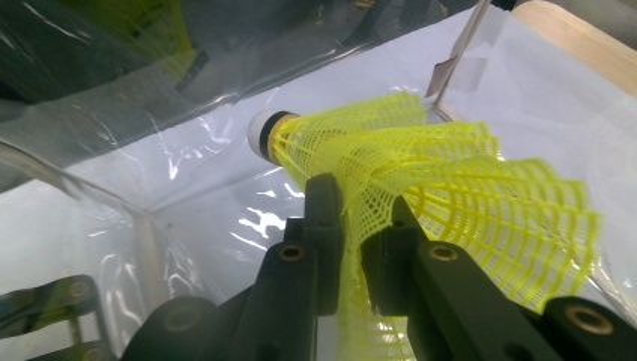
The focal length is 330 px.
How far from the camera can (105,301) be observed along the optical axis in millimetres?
194

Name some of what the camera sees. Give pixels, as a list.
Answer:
- shuttlecock (421, 197)

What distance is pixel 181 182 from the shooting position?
9.31 inches

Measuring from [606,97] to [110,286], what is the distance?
0.402 meters

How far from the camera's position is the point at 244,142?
0.255m

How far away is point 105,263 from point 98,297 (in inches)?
4.15

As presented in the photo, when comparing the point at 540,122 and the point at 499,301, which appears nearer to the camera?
the point at 499,301

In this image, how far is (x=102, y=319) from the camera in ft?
0.383

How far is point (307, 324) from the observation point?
0.174 feet

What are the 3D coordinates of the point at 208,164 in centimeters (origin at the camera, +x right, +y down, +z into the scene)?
(-8.3, -1.1, 24.4)

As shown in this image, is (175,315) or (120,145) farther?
(120,145)

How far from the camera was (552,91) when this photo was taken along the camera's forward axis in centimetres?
27.9

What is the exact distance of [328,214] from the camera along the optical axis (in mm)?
84

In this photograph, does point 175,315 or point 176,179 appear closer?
point 175,315

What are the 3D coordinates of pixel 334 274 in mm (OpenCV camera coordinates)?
(4, 23, 79)

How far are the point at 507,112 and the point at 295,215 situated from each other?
194 millimetres

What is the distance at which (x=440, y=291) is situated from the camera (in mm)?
61
